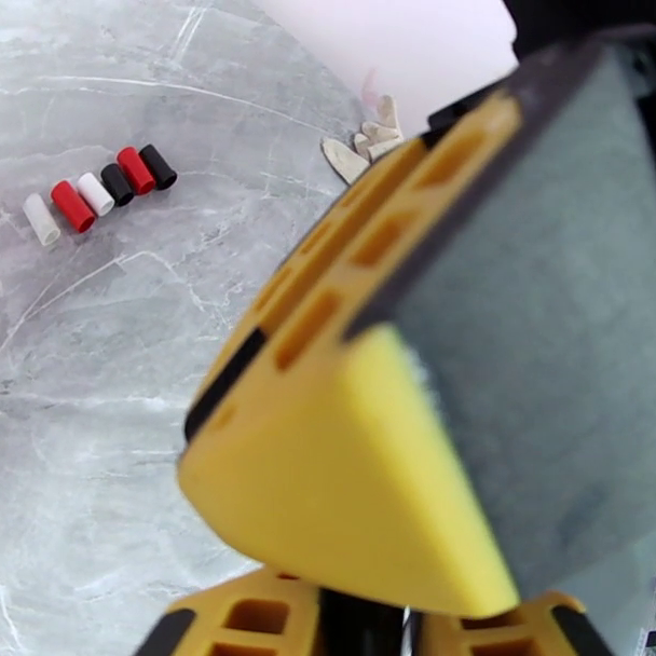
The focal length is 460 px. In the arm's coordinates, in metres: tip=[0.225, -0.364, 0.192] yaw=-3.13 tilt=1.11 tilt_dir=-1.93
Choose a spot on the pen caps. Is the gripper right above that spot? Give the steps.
Pen caps: at (100, 195)
Going straight down, the gripper lands at: (388, 563)
Offset right in the image ≈ -0.109 m
Offset up in the image ≈ 0.204 m
Image right, in the arm's axes = (cos(yaw), sin(yaw)) = (cos(-3.13), sin(-3.13)) = (-1.000, -0.012)
Image up, in the arm's axes = (-sin(yaw), cos(yaw)) = (0.012, -1.000)
Move = offset right × image right + offset up × image up = -0.109 × (-1.000, -0.012) + 0.204 × (0.012, -1.000) = (0.111, -0.203) m
New position = tip + move = (0.225, -0.364) + (0.111, -0.203) = (0.336, -0.567) m
Distance to move = √(0.111² + (-0.203)²) = 0.231 m
Lined up (within 0.02 m)? 0.231 ≥ 0.02, so no
